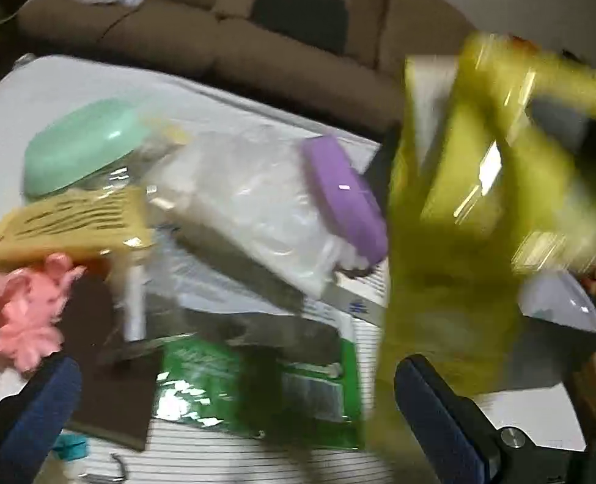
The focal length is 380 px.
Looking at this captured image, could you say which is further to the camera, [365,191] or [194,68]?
[194,68]

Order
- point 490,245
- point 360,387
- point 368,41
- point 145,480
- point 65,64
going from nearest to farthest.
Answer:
point 490,245 → point 145,480 → point 360,387 → point 65,64 → point 368,41

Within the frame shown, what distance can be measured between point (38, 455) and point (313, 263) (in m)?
0.244

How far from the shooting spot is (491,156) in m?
0.099

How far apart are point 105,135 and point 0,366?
0.195 meters

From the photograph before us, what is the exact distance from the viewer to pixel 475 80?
10.0cm

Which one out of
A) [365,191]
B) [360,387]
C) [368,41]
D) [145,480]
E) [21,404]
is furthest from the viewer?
[368,41]

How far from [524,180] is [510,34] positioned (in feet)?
8.170

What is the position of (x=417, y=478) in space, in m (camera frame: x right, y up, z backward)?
(0.101, -0.182, -0.244)

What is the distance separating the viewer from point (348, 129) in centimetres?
114.4

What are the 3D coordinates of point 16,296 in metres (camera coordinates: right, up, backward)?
(-0.153, -0.030, -0.164)

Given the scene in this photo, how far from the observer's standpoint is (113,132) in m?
0.271

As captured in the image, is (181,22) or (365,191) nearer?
(365,191)

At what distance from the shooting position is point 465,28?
4.921 ft

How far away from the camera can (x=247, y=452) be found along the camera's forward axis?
0.690ft

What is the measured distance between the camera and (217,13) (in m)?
1.216

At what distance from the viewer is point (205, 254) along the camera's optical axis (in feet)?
1.001

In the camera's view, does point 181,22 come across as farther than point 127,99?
Yes

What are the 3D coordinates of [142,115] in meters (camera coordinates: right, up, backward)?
(-0.135, 0.114, -0.301)

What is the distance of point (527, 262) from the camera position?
0.087 meters

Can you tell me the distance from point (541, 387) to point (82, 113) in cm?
62.0

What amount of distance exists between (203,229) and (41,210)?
12.6 centimetres

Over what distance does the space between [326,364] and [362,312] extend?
71 millimetres
